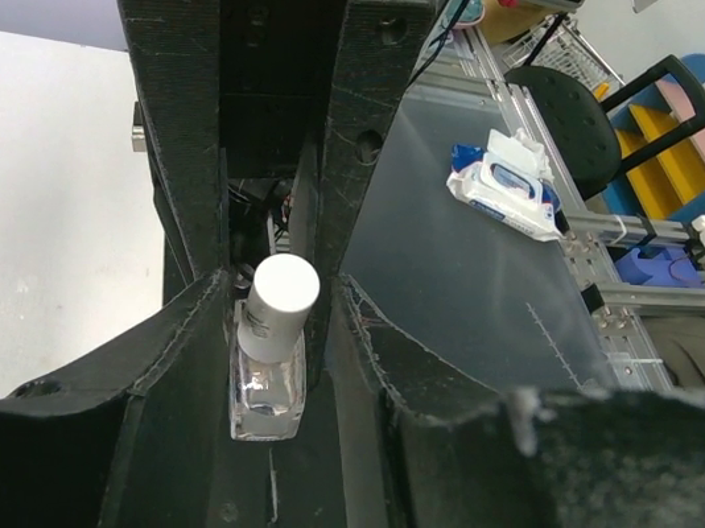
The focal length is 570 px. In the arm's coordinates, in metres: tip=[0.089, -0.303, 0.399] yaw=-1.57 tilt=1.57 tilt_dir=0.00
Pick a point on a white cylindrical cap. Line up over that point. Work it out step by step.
White cylindrical cap: pixel (284, 284)
Going straight down, the gripper lands at: (279, 282)
Offset right in the picture ≈ -0.003 m
Offset up in the picture ≈ -0.011 m
Picture right, in the arm's axes = (cos(yaw), sin(yaw)) = (cos(-1.57), sin(-1.57)) = (0.001, -1.000)
Picture up, in the arm's axes = (-sin(yaw), cos(yaw)) = (1.000, 0.001)
Move = offset right * picture right + offset up * picture up = -0.003 * (0.001, -1.000) + (-0.011) * (1.000, 0.001) = (-0.011, 0.003) m
Target = tip + move = (0.089, -0.303) + (-0.011, 0.003) = (0.078, -0.300) m
Length of the move = sqrt((-0.011)^2 + 0.003^2) = 0.011 m
Lined up before moving (within 0.02 m)? 0.011 < 0.02, so yes
